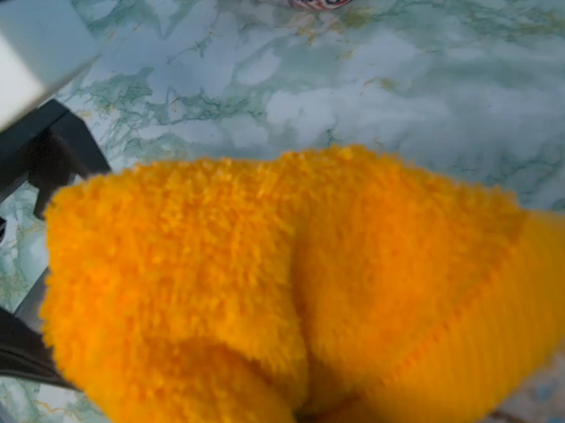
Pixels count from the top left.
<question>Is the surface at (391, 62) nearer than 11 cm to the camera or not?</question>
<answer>nope</answer>
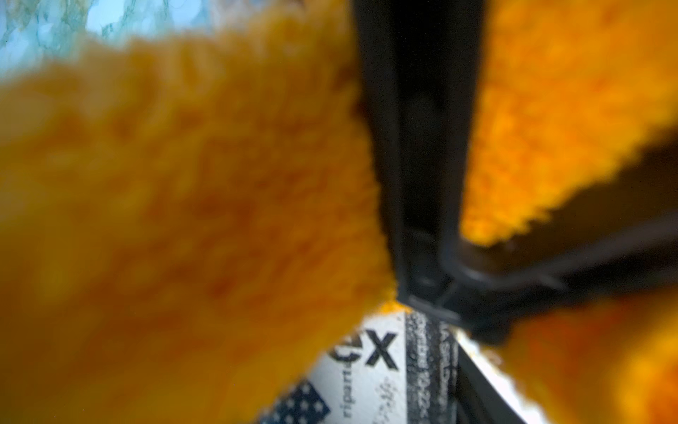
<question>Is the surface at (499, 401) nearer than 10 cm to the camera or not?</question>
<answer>yep</answer>
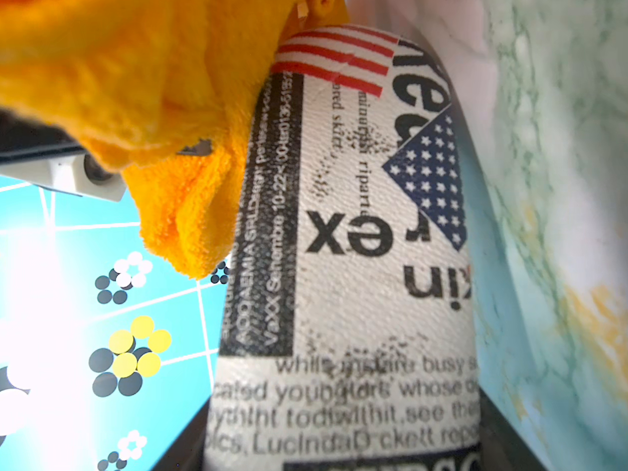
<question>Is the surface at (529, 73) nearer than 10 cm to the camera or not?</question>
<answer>yep</answer>
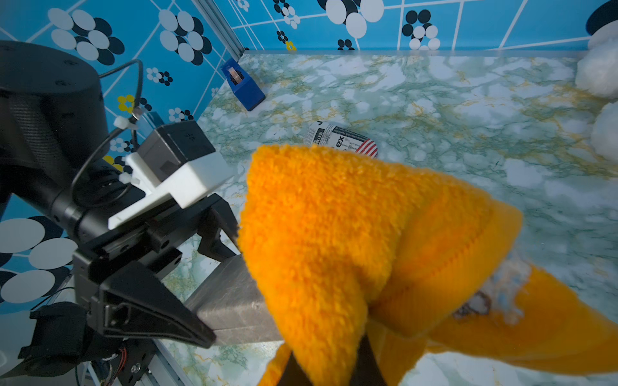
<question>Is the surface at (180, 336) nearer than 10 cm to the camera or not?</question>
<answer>nope</answer>
